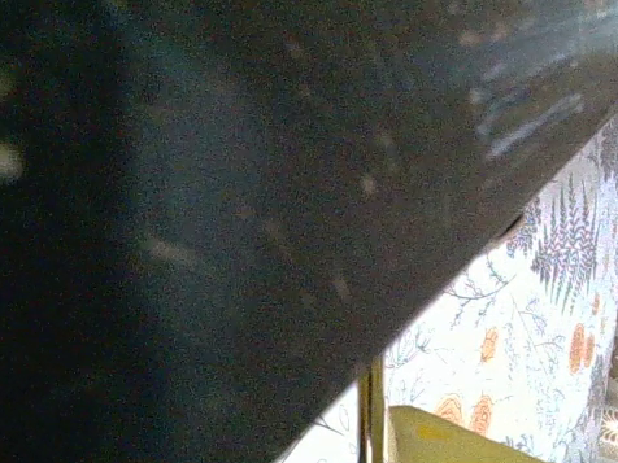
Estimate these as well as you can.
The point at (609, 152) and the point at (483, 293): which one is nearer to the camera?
point at (483, 293)
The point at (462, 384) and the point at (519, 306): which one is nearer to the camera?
point at (462, 384)
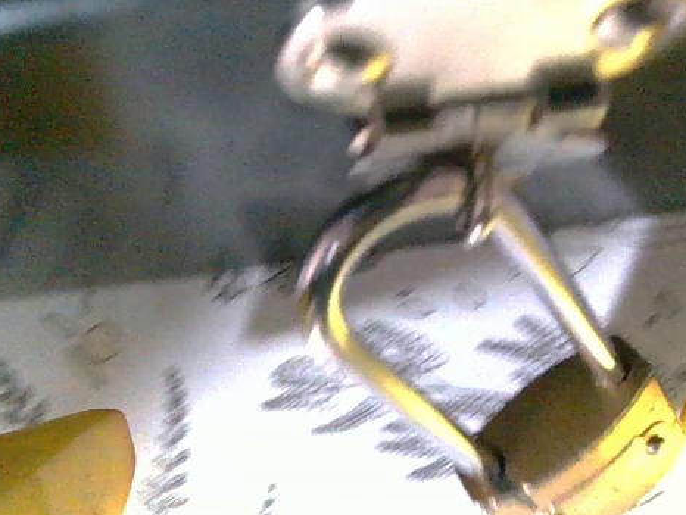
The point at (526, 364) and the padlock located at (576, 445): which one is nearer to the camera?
padlock located at (576, 445)
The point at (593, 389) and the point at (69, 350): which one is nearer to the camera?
point at (593, 389)
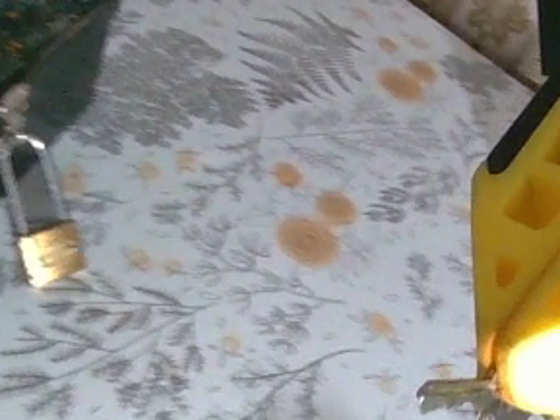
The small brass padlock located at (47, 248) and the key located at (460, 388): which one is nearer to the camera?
key
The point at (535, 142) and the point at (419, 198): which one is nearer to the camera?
point at (535, 142)
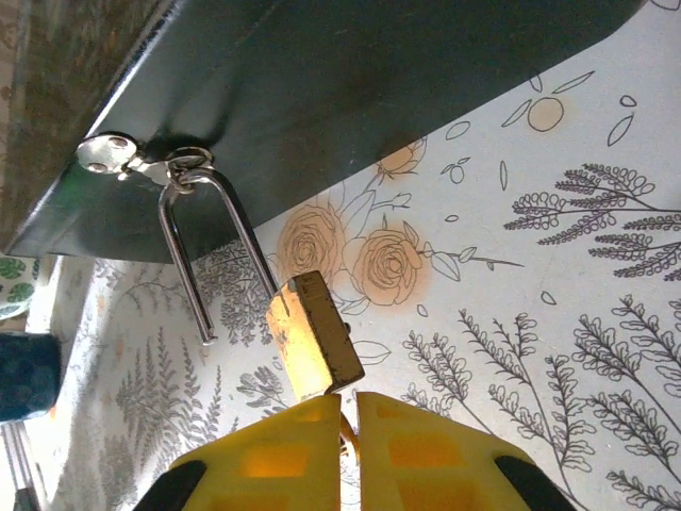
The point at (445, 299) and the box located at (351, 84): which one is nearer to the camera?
box located at (351, 84)
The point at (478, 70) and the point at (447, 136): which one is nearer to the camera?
point at (478, 70)
